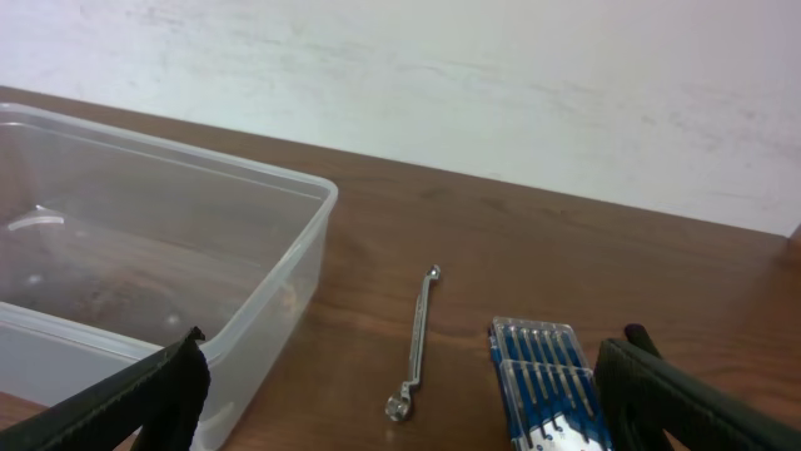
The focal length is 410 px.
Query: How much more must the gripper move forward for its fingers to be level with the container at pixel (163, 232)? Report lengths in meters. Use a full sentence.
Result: The forward offset of the container at pixel (163, 232) from the gripper's fingertips along the approach axis is 0.270 m.
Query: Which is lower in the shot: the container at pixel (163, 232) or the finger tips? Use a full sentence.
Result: The finger tips are lower in the shot.
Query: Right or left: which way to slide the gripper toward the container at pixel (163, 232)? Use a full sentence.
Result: To grasp the container at pixel (163, 232), the jaws have to slide left.
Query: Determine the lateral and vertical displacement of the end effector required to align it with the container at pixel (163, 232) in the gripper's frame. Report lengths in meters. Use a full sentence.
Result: The in-plane displacement from the gripper axis to the container at pixel (163, 232) amounts to 0.222 m left and 0.095 m down.
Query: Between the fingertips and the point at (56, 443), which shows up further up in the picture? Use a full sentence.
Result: The fingertips are further up in the picture.
